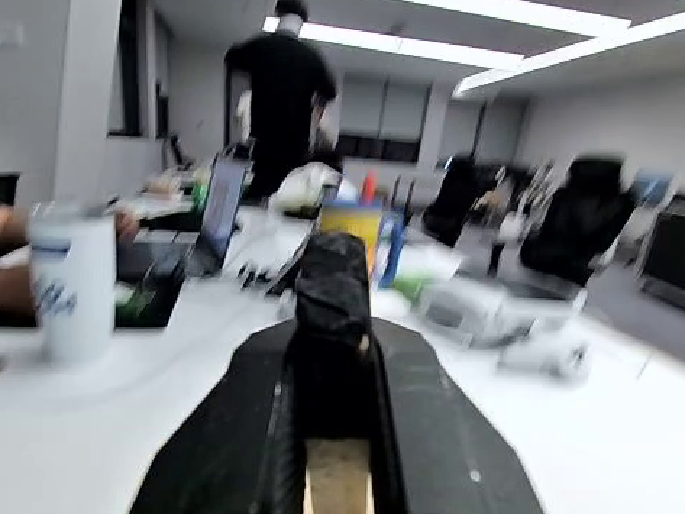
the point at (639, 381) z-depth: 62 centimeters.
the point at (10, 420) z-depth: 38 centimeters.
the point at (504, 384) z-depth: 57 centimeters.
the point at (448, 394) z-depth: 6 centimeters.
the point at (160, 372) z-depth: 50 centimeters.
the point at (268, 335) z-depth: 8 centimeters.
